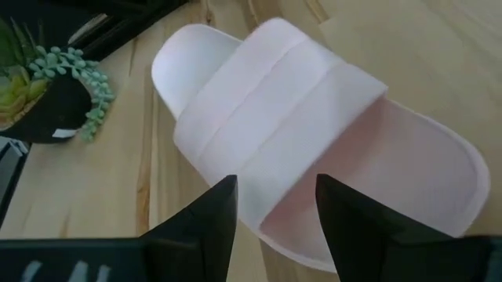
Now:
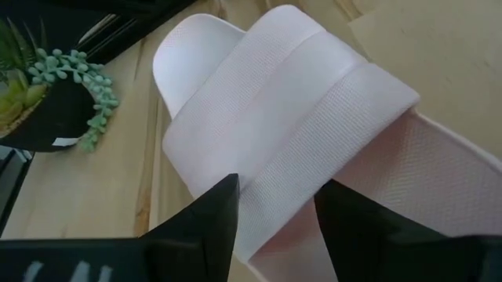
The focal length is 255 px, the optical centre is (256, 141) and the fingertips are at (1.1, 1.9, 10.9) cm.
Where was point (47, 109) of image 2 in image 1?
[48, 102]
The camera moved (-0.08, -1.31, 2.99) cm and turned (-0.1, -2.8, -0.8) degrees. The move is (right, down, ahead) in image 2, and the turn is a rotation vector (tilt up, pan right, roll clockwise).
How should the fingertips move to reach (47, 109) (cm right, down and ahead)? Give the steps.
Same point in image 1: (48, 102)
Lens distortion: small
Without the rotation = (48, 102) rotated by (0.1, 2.8, 0.8) degrees = (68, 100)
Parallax in x = 68 - 47 = 21 px
Pixels from centre = 68 - 256 = -188 px
Depth = (focal length * move right - pixels from centre * move ahead) / parallax = (255 * (-0.08) - (-188) * 2.99) / 21 = (-20.4 - (-562.12)) / 21 = 541.72 / 21 = 25.8 cm
Right of the camera: about -21.4 cm
Down from the camera: about -3.3 cm
From the fingertips = (right, down, depth) - fingertips = (-21.4, -3.3, 25.8) - (1.1, 1.9, 10.9) = (-22.5, -5.2, 14.9) cm
Is that point where the fingertips would close? no
